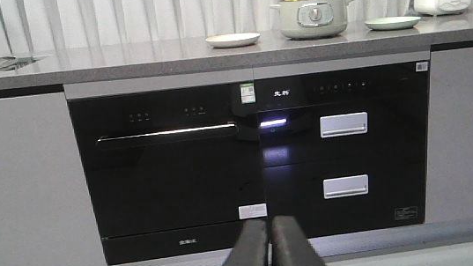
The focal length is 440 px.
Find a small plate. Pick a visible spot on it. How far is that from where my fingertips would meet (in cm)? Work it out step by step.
Where the fingertips would meet: pixel (267, 249), depth ≈ 12.0 cm
Small plate: pixel (233, 40), depth ≈ 148.0 cm
Ahead = object depth − fingertip depth = 148.0 − 12.0 = 136.0 cm
Right of the fingertips ≈ -11.2 cm
Down from the fingertips ≈ -36.9 cm
Total distance = √(ahead² + right² + down²) = √(136.0² + (-11.2)² + (-36.9)²) = 141.4 cm
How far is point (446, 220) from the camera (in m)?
1.677
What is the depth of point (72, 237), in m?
1.526
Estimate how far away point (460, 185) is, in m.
1.626
